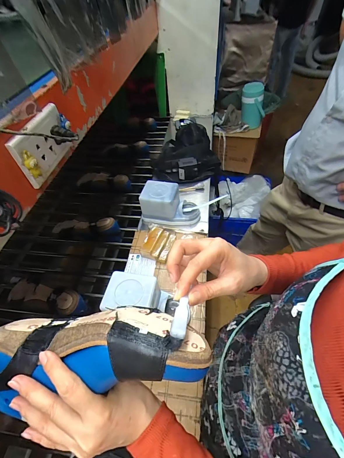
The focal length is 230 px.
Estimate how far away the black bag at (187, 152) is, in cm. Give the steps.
Edge pixels: (153, 163), (220, 163)
Actual size ≈ 29.1 cm
Apparent size = 220 − 153 = 67 px
Depth = focal length × actual size ÷ apparent size = 230 × 29.1 ÷ 67 = 99.9 cm
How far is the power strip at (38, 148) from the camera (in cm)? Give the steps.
Edge pixels: (19, 168), (69, 122)
Actual size ≈ 9.8 cm
Apparent size = √((69 − 19)² + (168 − 122)²) = 68 px
Depth = focal length × actual size ÷ apparent size = 230 × 9.8 ÷ 68 = 33.1 cm
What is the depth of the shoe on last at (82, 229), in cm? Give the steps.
Edge pixels: (54, 226), (121, 230)
Actual size ≈ 23.4 cm
Apparent size = √((121 − 54)² + (230 − 226)²) = 67 px
Depth = focal length × actual size ÷ apparent size = 230 × 23.4 ÷ 67 = 80.3 cm
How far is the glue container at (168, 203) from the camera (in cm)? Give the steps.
Edge pixels: (141, 211), (199, 211)
Actual size ≈ 19.4 cm
Apparent size = 199 − 141 = 58 px
Depth = focal length × actual size ÷ apparent size = 230 × 19.4 ÷ 58 = 76.9 cm
